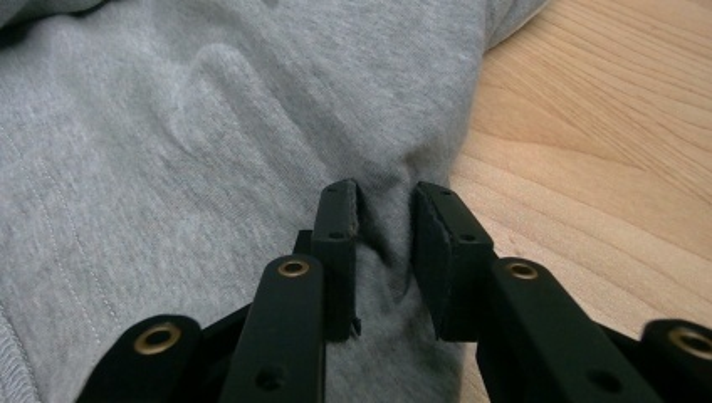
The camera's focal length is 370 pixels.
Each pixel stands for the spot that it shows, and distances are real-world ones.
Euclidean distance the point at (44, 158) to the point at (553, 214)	16.2 cm
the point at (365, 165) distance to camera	9.7 cm
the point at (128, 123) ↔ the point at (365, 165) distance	8.0 cm
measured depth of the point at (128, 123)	11.8 cm
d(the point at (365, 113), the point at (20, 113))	12.0 cm
